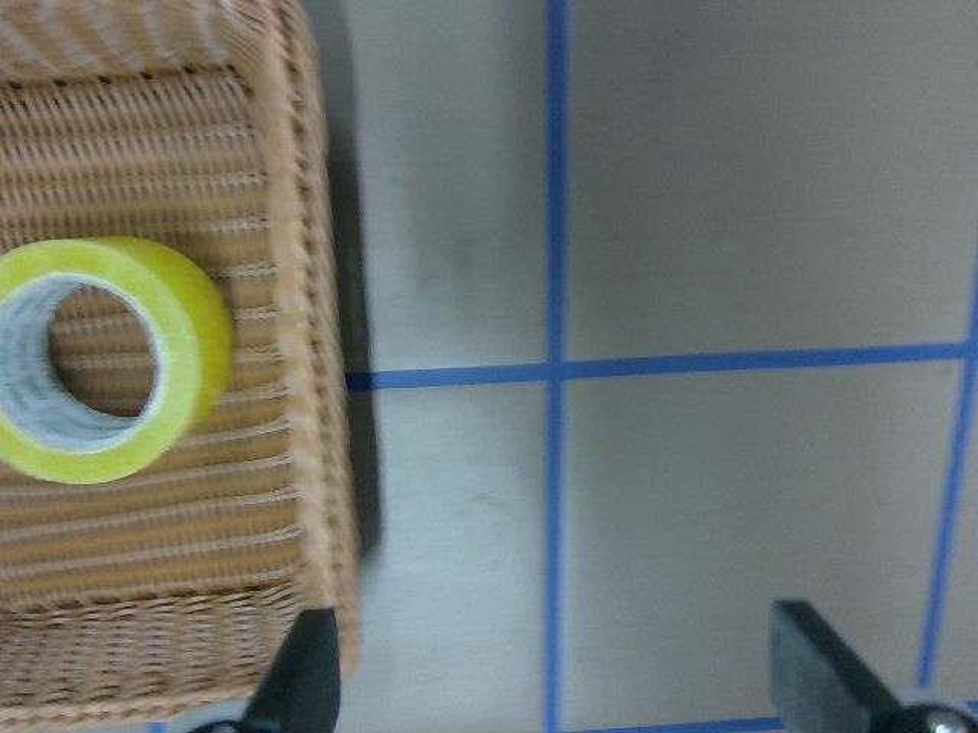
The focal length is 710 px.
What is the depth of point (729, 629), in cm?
43.5
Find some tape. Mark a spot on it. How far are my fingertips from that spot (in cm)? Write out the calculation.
Where the fingertips would meet: pixel (547, 622), depth ≈ 16.0 cm
Tape: pixel (55, 439), depth ≈ 32.6 cm
Ahead = object depth − fingertip depth = 32.6 − 16.0 = 16.6 cm
Right of the fingertips ≈ -21.5 cm
Down from the fingertips ≈ -2.4 cm
Straight-line distance = √(ahead² + right² + down²) = √(16.6² + (-21.5)² + (-2.4)²) = 27.3 cm
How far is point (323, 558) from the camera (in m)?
0.340
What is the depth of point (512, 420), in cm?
39.5
